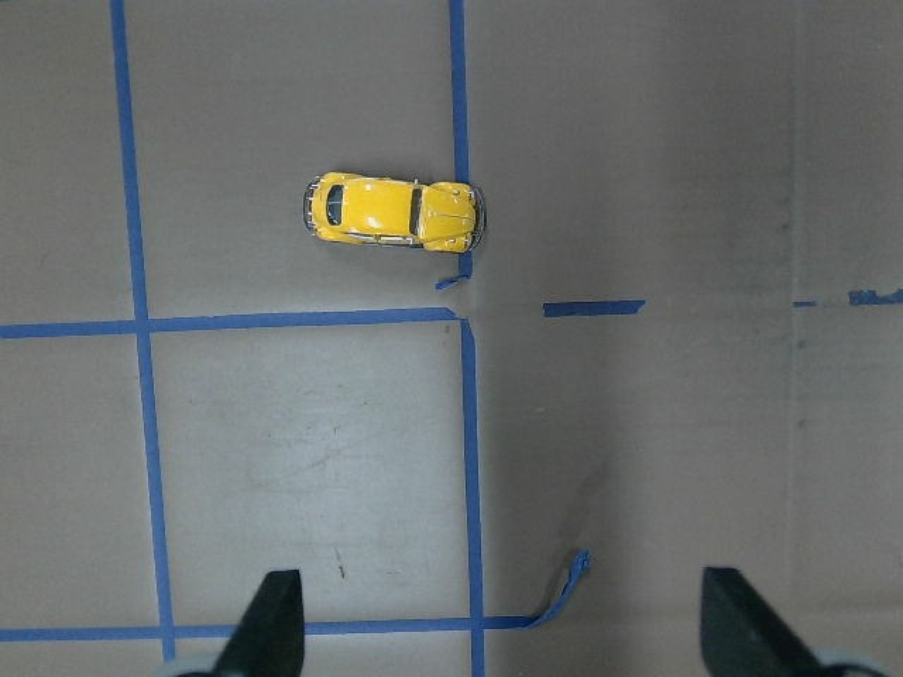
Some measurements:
How much is the width of the yellow beetle car at 349,208? Answer in cm. 4.3
Give an estimate of the overall length of the yellow beetle car at 349,208. Answer in cm. 12.9
